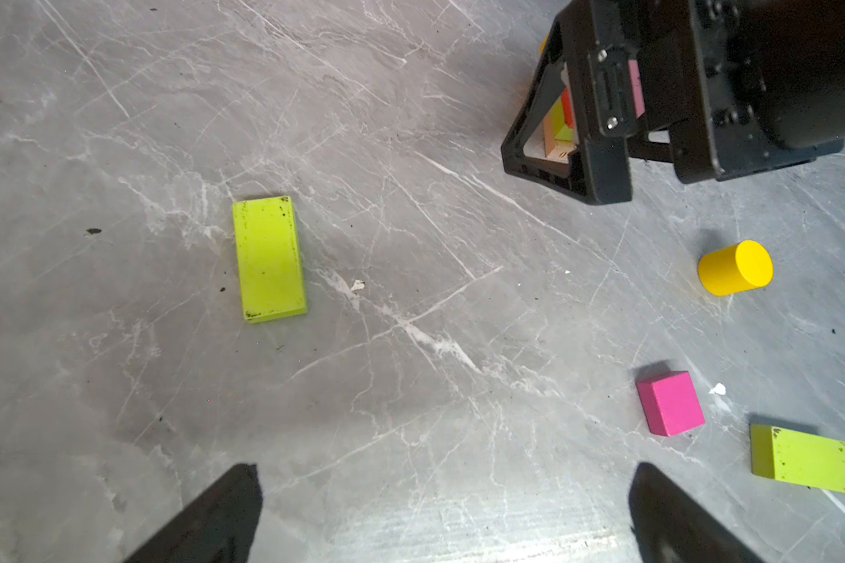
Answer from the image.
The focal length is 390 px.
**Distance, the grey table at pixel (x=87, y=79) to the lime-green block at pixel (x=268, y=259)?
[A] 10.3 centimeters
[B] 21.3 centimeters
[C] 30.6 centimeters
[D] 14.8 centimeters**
D

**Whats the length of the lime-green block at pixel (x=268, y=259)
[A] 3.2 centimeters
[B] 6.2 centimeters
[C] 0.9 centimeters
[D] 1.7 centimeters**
B

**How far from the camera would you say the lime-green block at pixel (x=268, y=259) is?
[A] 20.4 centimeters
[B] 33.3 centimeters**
A

